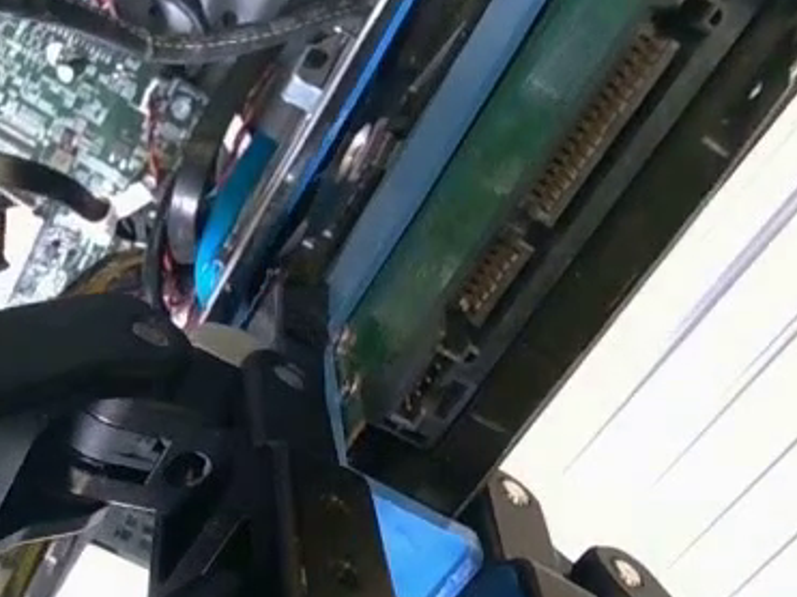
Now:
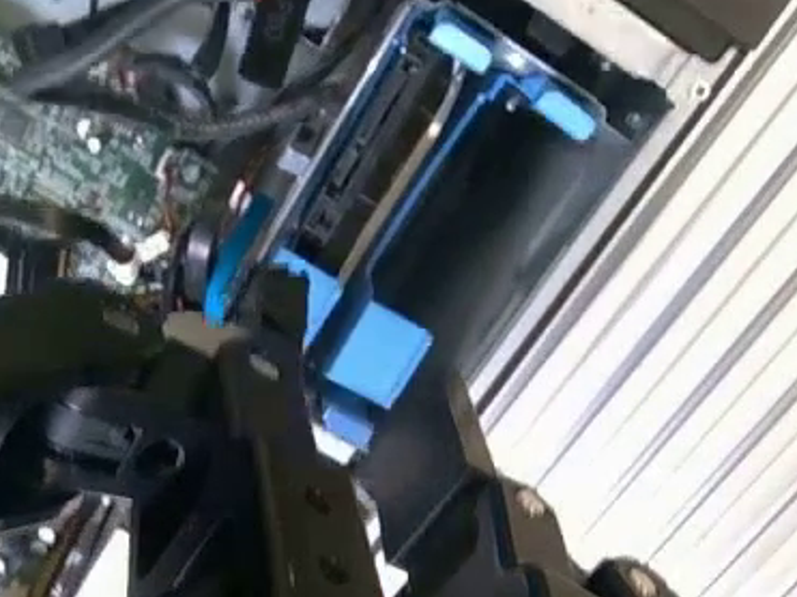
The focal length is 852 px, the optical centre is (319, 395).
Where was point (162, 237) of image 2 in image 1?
[143, 186]
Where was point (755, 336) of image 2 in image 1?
out of view
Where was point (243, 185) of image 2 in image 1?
[241, 122]
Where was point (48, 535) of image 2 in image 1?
hidden
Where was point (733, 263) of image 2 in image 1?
out of view
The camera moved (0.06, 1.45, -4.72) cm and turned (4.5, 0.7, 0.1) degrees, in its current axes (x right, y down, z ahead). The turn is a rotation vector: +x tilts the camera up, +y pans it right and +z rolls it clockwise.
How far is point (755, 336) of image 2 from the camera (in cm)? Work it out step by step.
In image 1: out of view, so can't triangulate
Depth ≈ 40.3 cm
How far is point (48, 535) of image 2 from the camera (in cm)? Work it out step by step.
In image 1: hidden, so can't triangulate
Depth ≈ 41.9 cm
